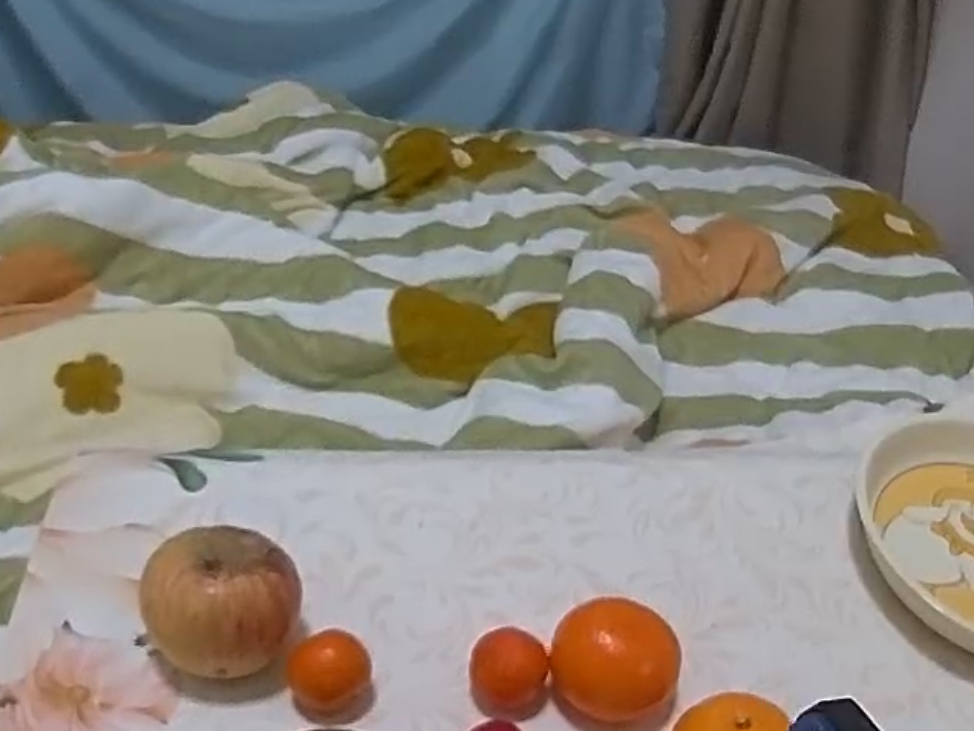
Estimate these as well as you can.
Should a person facing the camera turn right to look at the brownish apple?
yes
If the image were rotated by four quarter turns, would the brownish apple sit on the right or left?
left
